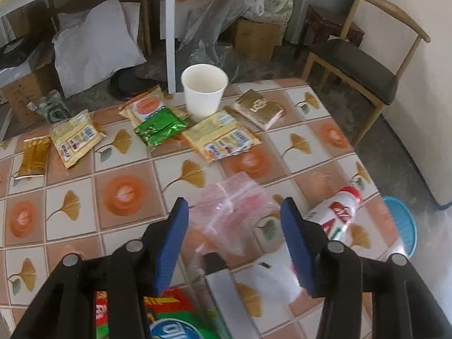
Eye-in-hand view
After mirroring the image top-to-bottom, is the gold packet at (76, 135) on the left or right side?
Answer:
left
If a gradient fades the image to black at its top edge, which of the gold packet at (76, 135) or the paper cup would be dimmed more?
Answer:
the paper cup
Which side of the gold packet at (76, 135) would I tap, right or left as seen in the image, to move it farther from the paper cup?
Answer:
right
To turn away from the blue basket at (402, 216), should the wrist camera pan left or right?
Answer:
left
